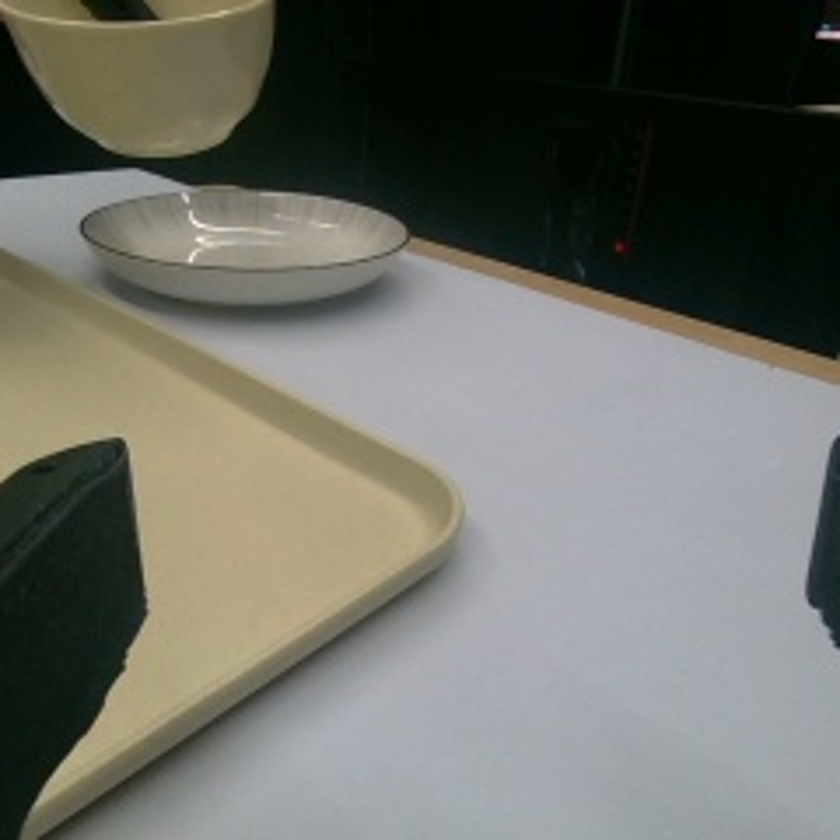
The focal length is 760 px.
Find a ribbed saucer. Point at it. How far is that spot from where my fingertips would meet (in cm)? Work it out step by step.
Where the fingertips would meet: pixel (464, 478), depth ~ 11.2 cm
Ribbed saucer: pixel (243, 243), depth ~ 47.4 cm
Forward = object depth - fingertip depth = 47.4 - 11.2 = 36.2 cm
Right of the fingertips ~ -10.9 cm
Down from the fingertips ~ -12.0 cm
Straight-line distance = sqrt(forward**2 + right**2 + down**2) = sqrt(36.2**2 + (-10.9)**2 + (-12.0)**2) = 39.7 cm
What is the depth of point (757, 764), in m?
0.160
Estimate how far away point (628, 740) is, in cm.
16.5
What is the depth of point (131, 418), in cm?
27.2
